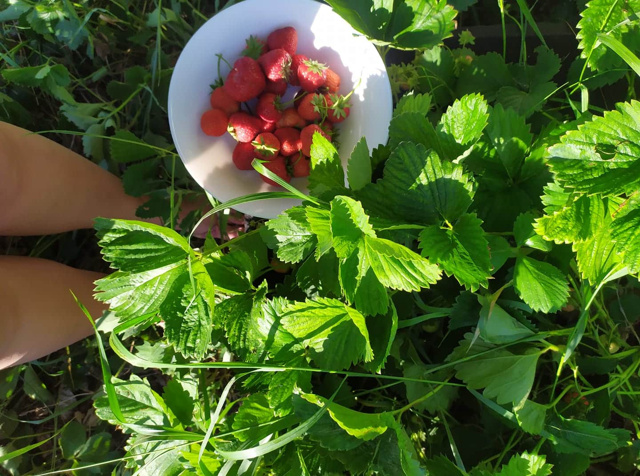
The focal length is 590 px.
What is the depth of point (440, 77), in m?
0.59
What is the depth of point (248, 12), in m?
0.59
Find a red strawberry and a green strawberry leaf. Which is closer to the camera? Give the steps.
Red strawberry: pixel (245, 80), depth ≈ 59.2 cm
Green strawberry leaf: pixel (157, 281), depth ≈ 47.4 cm
Compare the depths: 47.4 < 59.2
Closer: green strawberry leaf
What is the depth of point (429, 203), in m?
0.44
